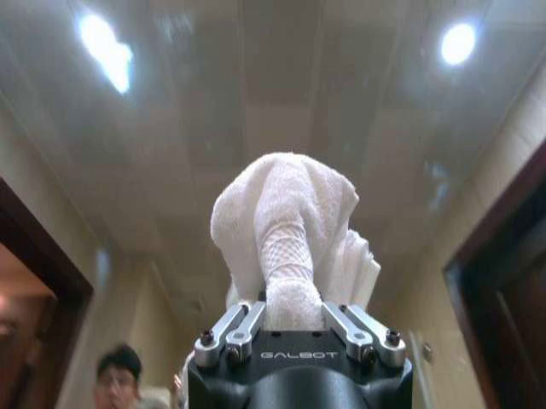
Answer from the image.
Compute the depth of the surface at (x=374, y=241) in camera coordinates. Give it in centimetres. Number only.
179.7
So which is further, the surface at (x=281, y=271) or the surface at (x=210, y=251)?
surface at (x=210, y=251)
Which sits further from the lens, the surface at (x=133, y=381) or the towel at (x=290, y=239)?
surface at (x=133, y=381)
